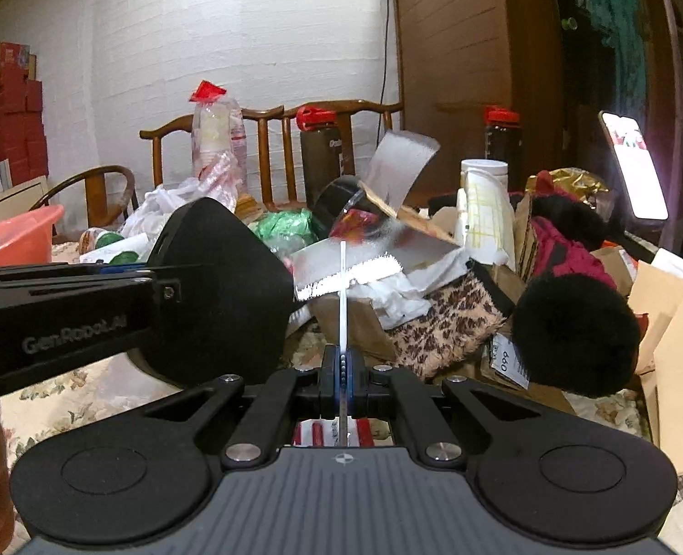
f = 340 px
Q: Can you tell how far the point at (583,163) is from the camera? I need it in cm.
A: 71.9
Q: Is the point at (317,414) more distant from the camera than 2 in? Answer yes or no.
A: Yes.
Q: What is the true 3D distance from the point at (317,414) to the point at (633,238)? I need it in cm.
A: 48.5
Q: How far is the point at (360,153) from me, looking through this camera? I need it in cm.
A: 135.9
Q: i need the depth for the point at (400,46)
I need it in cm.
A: 119.1
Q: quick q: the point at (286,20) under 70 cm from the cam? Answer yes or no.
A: No.
